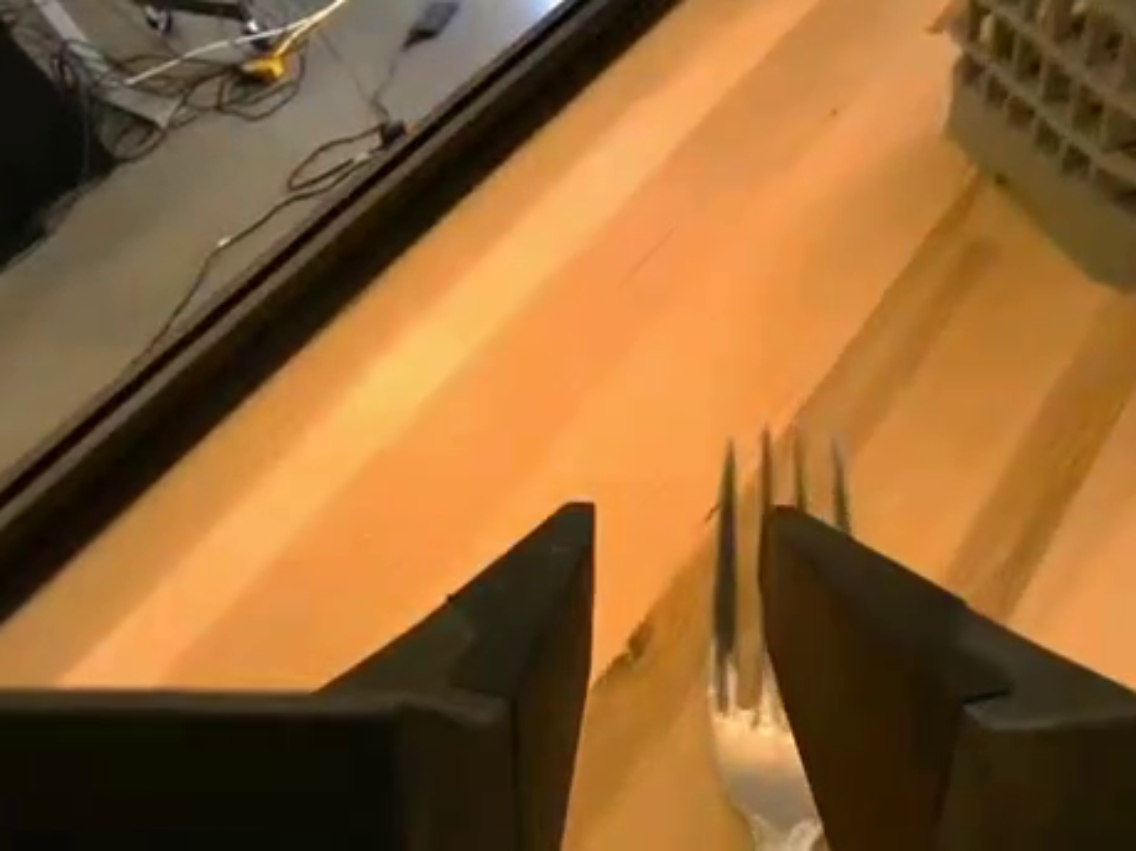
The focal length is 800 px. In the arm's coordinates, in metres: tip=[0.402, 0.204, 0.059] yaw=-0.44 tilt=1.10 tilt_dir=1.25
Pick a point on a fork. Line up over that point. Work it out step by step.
Fork: pixel (753, 740)
Spot straight below the gripper: (724, 725)
Error right in the image ≈ 0.005 m
Error up in the image ≈ -0.003 m
Image right, in the arm's axes = (cos(yaw), sin(yaw)) = (cos(-0.44), sin(-0.44)) = (0.905, -0.426)
Image up, in the arm's axes = (-sin(yaw), cos(yaw)) = (0.426, 0.905)
Move = error right × image right + error up × image up = 0.005 × (0.905, -0.426) + (-0.003) × (0.426, 0.905) = (0.003, -0.005) m
Goal = tip + move = (0.402, 0.204) + (0.003, -0.005) = (0.405, 0.199) m
Length of the move = √(0.003² + (-0.005)²) = 0.006 m
Lined up before the move (within 0.02 m)? 0.006 < 0.02, so yes
